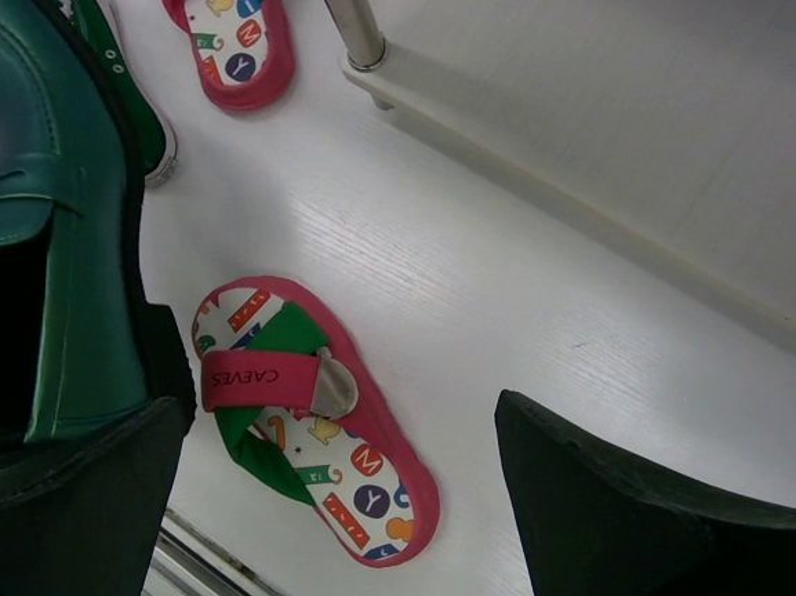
> Would the green sneaker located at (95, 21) have to move rightward in the image to sit directly above or below the flip-flop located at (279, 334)?
yes
> Which of the two gets the larger horizontal pixel coordinate, the flip-flop or the green sneaker?
the flip-flop
